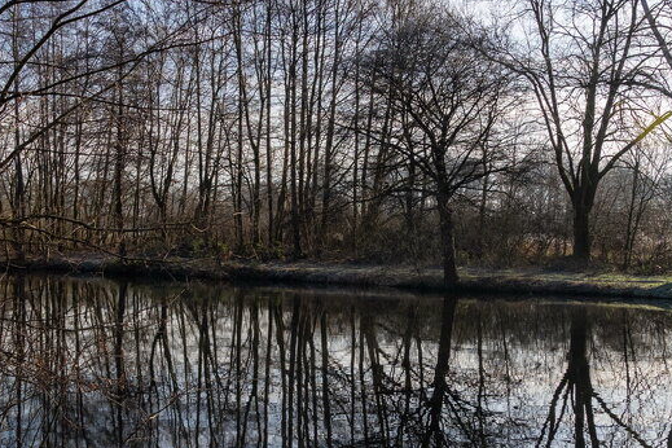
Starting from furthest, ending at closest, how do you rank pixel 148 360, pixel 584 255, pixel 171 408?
pixel 584 255 → pixel 148 360 → pixel 171 408

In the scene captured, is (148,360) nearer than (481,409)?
No

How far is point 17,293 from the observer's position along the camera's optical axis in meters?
4.76

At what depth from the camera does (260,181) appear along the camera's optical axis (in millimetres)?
35583

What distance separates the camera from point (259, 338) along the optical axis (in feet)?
53.5

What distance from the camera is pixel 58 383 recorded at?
512 centimetres

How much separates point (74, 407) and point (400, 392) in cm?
424

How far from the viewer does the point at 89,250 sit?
16.8 ft

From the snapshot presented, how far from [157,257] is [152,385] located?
6.91 metres

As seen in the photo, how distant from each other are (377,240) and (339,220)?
9.00 feet

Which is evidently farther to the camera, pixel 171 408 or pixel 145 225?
pixel 171 408

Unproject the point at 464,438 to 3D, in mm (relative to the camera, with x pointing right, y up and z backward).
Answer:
(1354, -2279, -9037)

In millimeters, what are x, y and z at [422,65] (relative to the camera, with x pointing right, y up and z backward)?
(2302, 4226, -23925)

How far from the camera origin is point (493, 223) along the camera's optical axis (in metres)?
30.0

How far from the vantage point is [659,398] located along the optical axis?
10701 mm

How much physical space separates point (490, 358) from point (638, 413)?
4154 millimetres

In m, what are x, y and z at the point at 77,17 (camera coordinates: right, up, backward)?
(-1.41, 1.11, -4.72)

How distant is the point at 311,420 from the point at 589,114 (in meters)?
21.2

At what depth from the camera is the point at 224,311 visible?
2079 cm

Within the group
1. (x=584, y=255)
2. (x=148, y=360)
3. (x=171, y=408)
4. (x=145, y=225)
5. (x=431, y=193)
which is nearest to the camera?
(x=145, y=225)

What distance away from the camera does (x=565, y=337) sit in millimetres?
16233

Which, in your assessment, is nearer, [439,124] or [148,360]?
[148,360]

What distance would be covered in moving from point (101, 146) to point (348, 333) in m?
12.2
